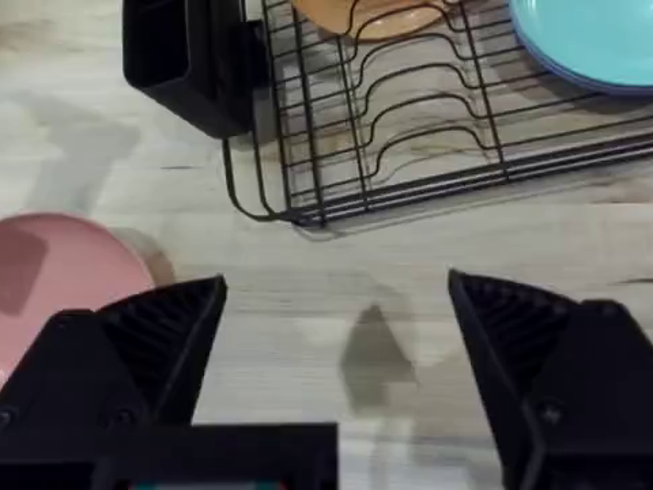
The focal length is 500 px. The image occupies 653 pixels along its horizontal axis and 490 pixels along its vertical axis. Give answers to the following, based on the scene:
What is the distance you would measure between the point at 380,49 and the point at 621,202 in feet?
0.77

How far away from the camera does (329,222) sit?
420 millimetres

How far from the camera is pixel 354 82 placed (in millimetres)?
440

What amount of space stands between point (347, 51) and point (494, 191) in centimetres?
18.3

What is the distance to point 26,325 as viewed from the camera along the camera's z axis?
1.383 ft

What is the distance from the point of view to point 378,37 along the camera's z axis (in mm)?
435

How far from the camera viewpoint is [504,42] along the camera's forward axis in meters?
0.42

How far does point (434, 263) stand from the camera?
0.39 m

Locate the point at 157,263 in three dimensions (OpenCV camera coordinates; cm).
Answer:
(-15.3, 1.6, 45.0)

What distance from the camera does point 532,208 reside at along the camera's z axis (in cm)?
38.3

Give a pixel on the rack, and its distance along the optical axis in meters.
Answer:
[460,124], 0.410 meters

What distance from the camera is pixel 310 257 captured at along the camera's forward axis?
1.370ft

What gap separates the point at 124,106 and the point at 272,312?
26.4cm

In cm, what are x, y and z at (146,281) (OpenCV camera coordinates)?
(-14.8, 2.9, 40.9)

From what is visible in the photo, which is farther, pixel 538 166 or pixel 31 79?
pixel 31 79

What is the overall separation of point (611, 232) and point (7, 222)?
1.528 feet

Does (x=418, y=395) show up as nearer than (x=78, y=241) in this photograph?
Yes

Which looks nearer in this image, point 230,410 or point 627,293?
point 627,293

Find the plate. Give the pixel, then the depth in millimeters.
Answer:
(26, 291), 419 millimeters
